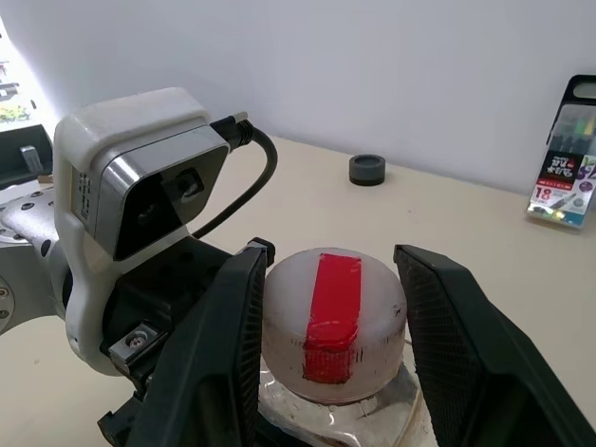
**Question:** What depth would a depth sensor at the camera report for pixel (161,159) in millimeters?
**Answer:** 107

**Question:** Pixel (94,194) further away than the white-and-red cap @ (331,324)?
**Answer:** Yes

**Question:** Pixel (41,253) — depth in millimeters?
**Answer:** 171

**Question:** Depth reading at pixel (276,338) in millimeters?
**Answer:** 87

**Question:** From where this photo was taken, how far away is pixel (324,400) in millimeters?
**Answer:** 88

